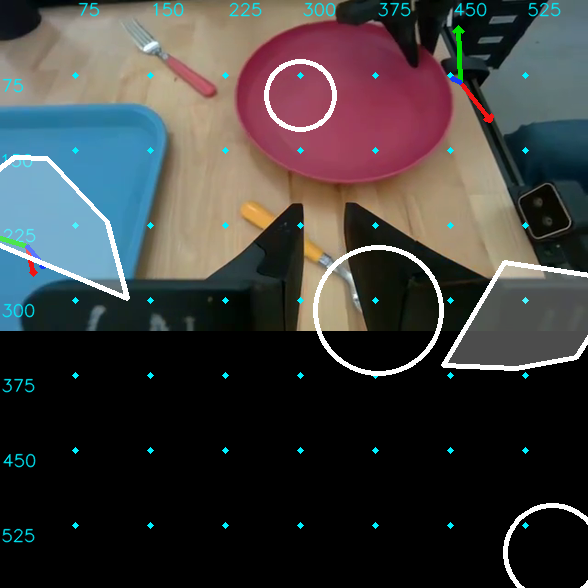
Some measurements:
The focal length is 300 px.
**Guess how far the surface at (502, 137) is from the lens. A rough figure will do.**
34 centimeters

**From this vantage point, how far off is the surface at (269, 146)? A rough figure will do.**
32 centimeters

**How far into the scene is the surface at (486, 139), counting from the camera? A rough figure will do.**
34 centimeters

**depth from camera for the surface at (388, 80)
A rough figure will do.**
38 centimeters

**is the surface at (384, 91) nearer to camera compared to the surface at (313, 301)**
Nope

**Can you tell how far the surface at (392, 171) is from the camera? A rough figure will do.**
30 centimeters

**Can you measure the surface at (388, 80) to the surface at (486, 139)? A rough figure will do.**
13 centimeters

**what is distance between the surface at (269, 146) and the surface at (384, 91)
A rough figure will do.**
17 centimeters

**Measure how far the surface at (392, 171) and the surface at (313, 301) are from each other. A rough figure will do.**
14 centimeters

